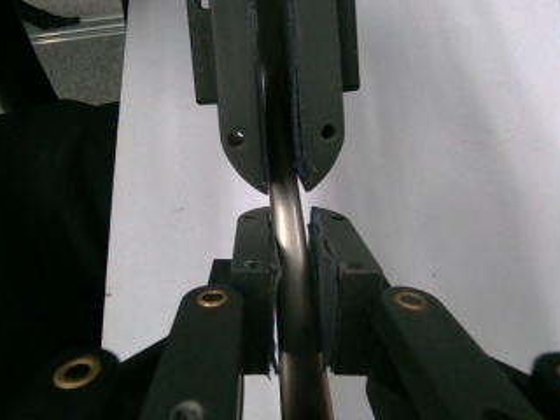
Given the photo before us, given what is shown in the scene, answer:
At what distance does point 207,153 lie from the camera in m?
0.179

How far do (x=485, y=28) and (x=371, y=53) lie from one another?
0.198 ft

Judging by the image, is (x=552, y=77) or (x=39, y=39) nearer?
(x=552, y=77)

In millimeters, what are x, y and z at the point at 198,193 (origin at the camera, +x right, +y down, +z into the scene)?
(-37, -8, 171)

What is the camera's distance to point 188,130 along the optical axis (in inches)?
7.28

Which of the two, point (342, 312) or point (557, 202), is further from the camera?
point (557, 202)

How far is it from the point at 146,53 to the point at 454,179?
0.564 ft

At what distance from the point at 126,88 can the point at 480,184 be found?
0.178 metres

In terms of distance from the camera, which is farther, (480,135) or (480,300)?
(480,135)

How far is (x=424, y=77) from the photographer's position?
19.2cm

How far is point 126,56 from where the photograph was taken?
208mm

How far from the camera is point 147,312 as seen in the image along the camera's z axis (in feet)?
0.490

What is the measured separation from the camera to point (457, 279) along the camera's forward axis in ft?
0.496

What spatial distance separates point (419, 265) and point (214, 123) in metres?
0.113

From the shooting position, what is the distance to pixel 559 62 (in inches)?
7.59

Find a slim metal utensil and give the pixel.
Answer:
[287, 224]

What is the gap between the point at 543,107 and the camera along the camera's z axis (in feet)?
0.599

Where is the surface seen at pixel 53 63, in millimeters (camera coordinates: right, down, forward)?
(-653, -422, 1044)
